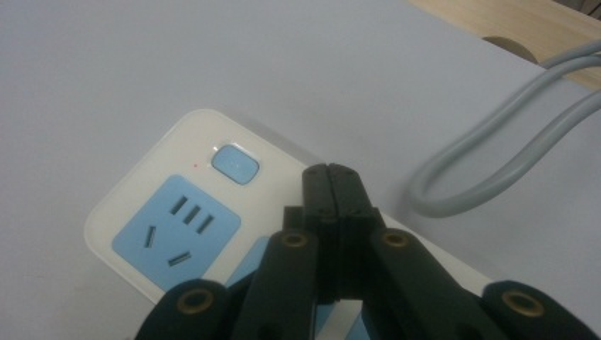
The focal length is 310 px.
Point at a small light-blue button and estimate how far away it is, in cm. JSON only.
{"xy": [233, 162], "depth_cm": 12.1}
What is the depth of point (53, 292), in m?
0.128
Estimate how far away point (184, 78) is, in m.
0.172
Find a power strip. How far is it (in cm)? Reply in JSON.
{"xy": [180, 225], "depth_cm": 11.1}
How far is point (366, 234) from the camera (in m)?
0.079
